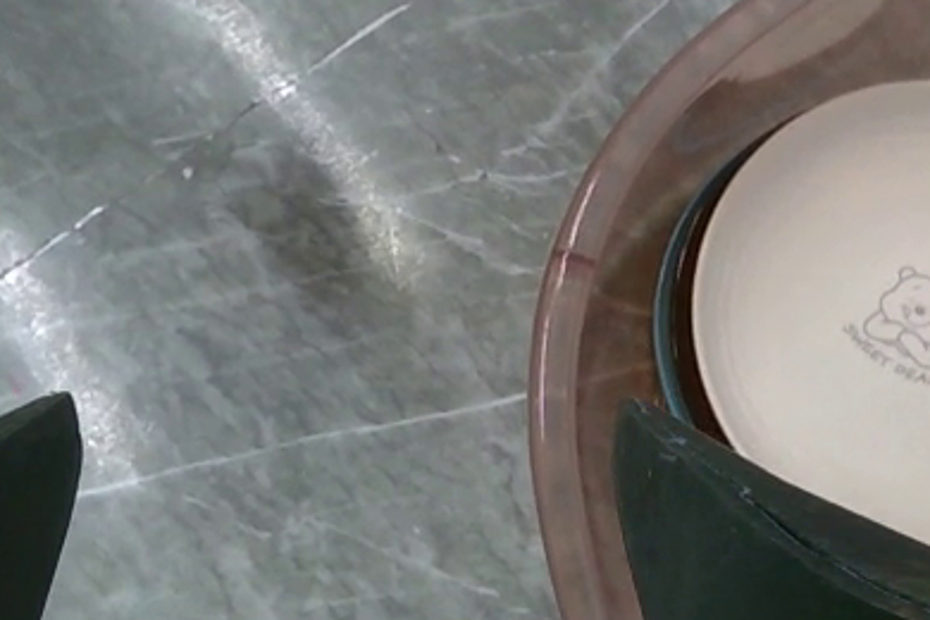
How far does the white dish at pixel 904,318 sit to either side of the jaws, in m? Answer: 0.228 m to the right
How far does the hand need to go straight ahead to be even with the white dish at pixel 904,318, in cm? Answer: roughly 16.9 cm
